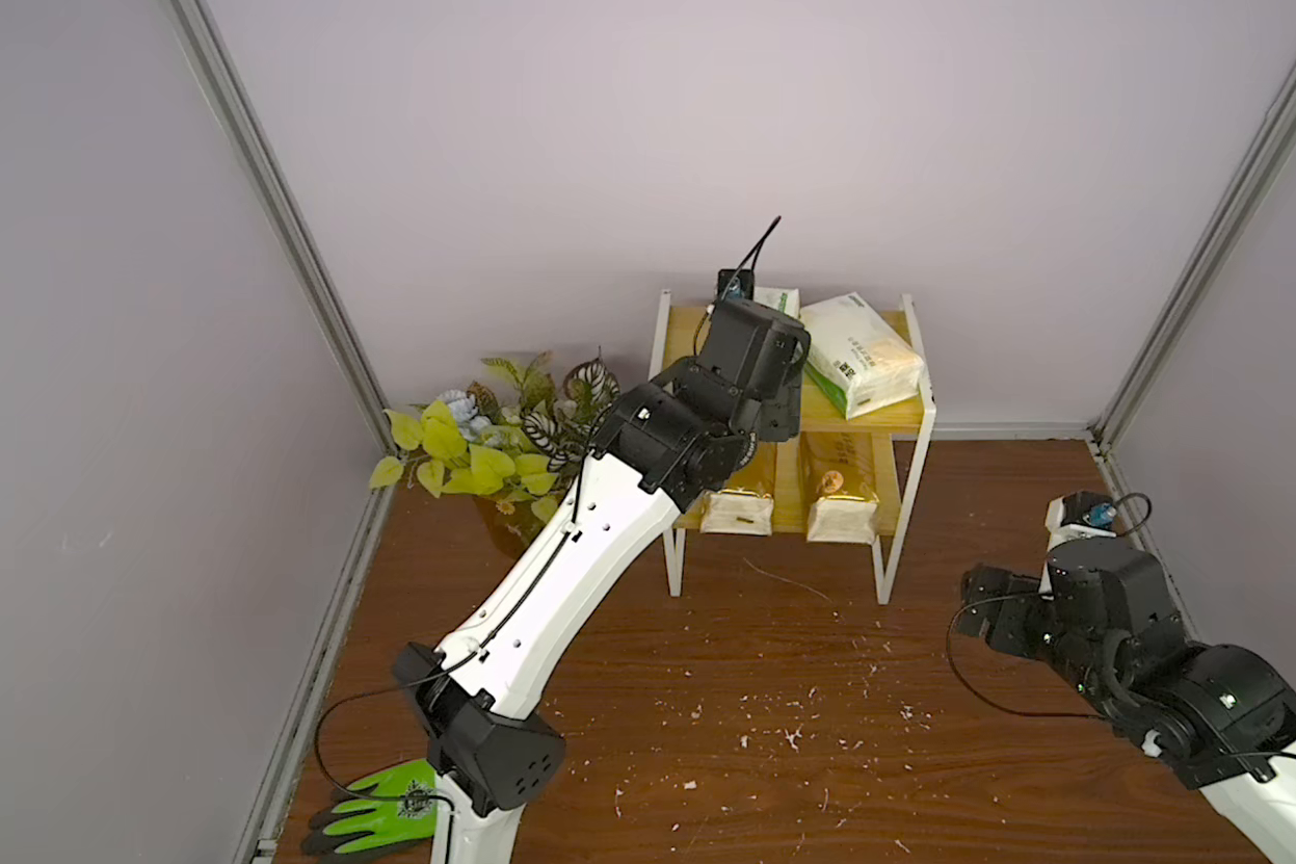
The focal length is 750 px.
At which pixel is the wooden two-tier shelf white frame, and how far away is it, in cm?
(851, 479), 84.6 cm
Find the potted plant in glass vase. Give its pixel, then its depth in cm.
(499, 437), 93.7 cm
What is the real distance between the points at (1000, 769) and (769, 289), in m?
0.61
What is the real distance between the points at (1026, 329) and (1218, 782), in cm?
76.9
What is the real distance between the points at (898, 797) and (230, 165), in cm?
107.7
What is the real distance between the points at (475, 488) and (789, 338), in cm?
49.8
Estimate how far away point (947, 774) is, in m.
0.88
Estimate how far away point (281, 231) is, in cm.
95.8
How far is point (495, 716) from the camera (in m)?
0.46
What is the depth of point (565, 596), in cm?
48.8
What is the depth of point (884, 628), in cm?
100.9
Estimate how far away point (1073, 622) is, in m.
0.52
